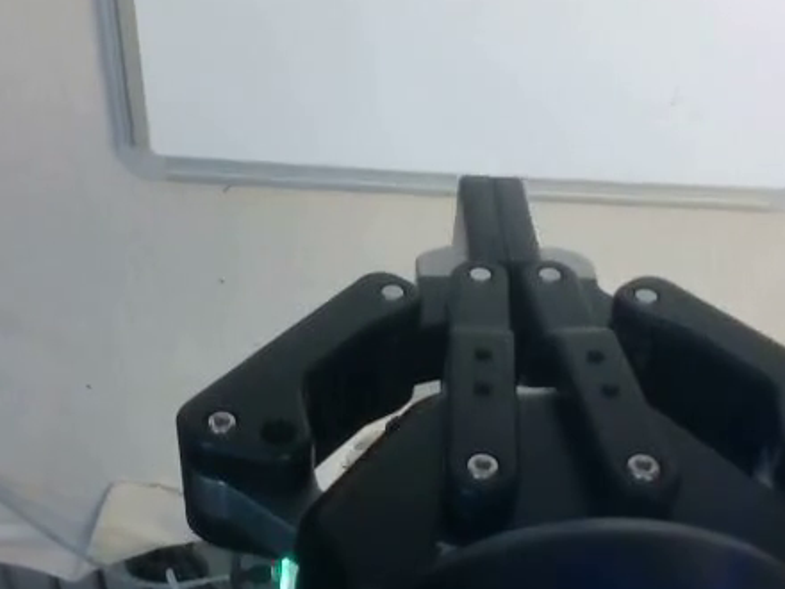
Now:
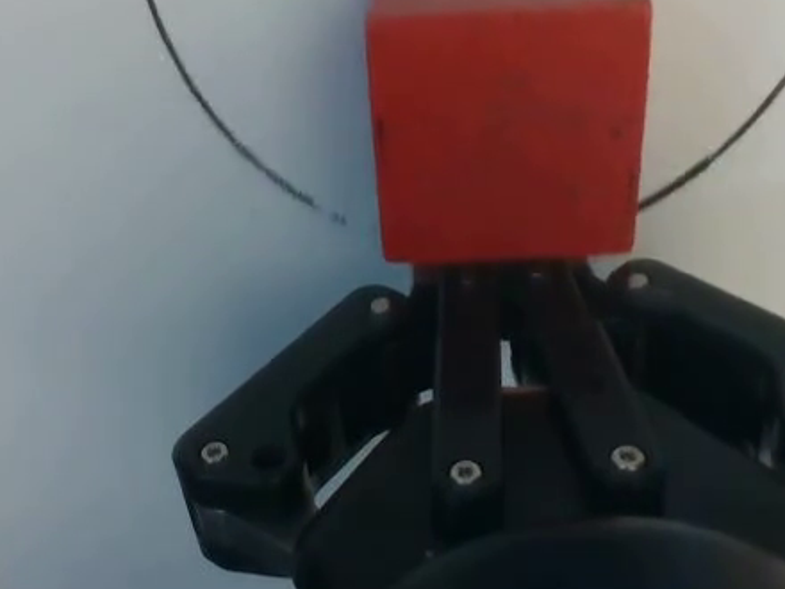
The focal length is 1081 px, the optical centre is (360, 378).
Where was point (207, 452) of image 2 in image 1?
moved
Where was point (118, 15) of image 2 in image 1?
out of view
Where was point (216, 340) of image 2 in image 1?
out of view
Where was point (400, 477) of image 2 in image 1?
moved
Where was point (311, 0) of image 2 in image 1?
out of view
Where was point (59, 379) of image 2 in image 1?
out of view
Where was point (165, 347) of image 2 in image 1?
out of view
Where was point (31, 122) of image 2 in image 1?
out of view
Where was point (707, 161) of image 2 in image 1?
out of view
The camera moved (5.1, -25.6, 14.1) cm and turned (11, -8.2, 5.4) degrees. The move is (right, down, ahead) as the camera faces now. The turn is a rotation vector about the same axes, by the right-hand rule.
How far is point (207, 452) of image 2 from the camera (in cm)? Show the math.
Same point in image 1: it moved, so can't triangulate
Depth: about 16.7 cm
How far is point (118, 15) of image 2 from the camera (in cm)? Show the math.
Same point in image 1: out of view, so can't triangulate
Depth: about 24.0 cm
